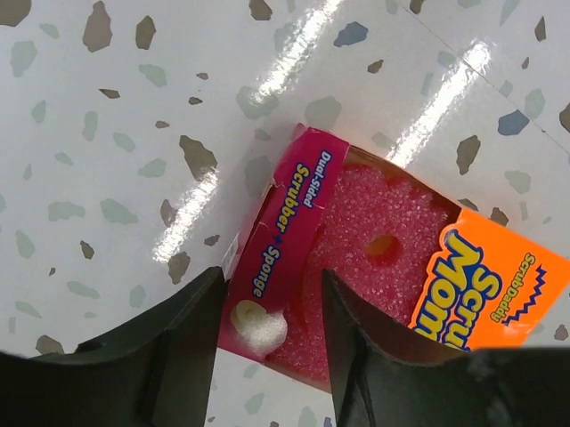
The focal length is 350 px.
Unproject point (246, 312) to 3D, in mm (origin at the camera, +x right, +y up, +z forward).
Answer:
(-18, -40, 144)

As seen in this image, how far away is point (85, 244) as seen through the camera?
0.18 meters

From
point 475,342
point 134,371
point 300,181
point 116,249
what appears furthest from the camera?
point 116,249

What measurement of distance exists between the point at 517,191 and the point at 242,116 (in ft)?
0.48

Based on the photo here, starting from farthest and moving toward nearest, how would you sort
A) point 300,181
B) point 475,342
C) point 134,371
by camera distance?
1. point 475,342
2. point 300,181
3. point 134,371

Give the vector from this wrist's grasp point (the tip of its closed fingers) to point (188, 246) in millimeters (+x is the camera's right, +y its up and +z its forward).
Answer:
(-45, 8, 34)

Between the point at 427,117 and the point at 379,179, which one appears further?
the point at 427,117

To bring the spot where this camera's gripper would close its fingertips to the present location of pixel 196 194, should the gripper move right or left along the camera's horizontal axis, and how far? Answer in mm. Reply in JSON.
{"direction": "left", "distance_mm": 39}

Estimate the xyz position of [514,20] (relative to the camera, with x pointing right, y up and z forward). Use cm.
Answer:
(10.3, 9.0, 15.9)

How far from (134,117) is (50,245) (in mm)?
81

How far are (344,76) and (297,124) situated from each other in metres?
0.03

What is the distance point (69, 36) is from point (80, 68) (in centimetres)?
1.4

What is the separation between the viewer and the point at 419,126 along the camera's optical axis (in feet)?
0.56

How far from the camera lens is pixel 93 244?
0.18 m

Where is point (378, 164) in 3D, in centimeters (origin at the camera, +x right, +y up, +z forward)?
(3.4, 2.0, 13.5)

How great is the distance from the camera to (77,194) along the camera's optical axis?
0.17 metres

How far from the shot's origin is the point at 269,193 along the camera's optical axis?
135mm

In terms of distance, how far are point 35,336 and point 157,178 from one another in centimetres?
11.8

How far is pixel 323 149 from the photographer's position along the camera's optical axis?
129 mm

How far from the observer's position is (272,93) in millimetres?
163

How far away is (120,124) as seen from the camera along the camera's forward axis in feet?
0.54

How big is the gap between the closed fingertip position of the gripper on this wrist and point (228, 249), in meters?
0.04

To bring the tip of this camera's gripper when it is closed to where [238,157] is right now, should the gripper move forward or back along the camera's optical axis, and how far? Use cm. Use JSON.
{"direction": "forward", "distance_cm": 2.2}

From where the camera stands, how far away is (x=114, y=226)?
177 mm

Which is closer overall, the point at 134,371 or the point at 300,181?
the point at 134,371

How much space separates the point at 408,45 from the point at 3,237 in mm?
222

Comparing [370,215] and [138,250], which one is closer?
[370,215]
